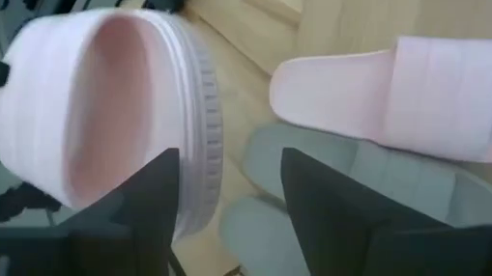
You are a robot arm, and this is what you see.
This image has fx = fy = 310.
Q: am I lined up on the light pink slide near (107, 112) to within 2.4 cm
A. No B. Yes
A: A
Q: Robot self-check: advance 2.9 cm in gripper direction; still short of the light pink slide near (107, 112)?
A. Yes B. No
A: A
